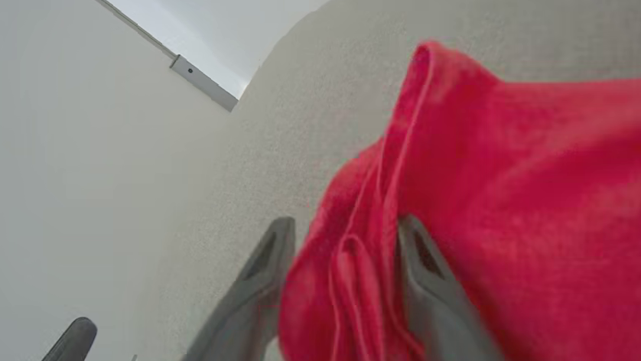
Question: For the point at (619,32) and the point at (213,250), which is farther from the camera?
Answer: The point at (213,250)

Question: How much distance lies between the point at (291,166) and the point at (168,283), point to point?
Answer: 20.0 centimetres

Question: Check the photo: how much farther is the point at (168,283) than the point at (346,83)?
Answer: 7.5 centimetres

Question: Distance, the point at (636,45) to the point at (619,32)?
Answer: 1.3 centimetres

